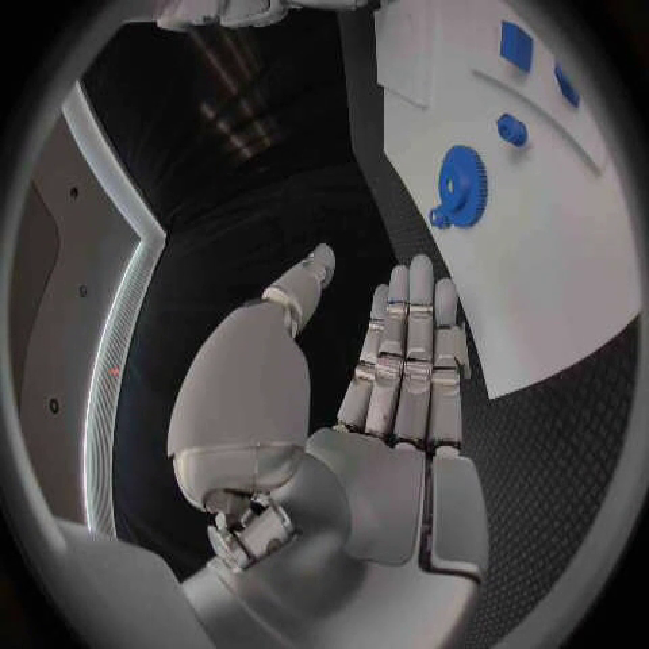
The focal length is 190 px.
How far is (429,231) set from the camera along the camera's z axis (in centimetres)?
22.7

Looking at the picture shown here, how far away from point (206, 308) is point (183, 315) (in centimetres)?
20.5

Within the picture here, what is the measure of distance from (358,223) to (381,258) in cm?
23.4

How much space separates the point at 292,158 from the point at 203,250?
0.841 meters

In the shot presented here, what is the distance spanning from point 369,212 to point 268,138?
2.721 feet

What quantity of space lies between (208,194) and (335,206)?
1054 millimetres

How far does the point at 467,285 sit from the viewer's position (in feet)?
0.525

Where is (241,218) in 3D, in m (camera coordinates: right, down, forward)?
(-0.607, -0.610, 1.147)

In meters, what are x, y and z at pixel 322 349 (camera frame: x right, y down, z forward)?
(-0.019, 0.070, 0.695)

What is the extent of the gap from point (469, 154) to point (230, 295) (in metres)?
1.062

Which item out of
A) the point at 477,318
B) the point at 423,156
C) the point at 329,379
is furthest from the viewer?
the point at 329,379

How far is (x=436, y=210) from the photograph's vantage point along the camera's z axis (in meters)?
0.164

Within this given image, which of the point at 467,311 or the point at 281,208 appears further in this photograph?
the point at 281,208

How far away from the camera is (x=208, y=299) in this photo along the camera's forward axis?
956mm

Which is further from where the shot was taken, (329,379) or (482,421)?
(329,379)

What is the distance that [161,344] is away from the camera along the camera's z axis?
36.33 inches

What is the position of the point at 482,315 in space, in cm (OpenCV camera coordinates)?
(14.7, -0.8, 14.1)

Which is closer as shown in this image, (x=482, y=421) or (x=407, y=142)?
(x=482, y=421)

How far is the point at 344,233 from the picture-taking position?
97.6 centimetres

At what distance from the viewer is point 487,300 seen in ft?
0.429

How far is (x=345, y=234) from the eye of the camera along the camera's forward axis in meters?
0.972

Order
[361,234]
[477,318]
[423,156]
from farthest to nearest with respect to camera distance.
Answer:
[361,234]
[423,156]
[477,318]

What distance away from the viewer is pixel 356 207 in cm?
103.3
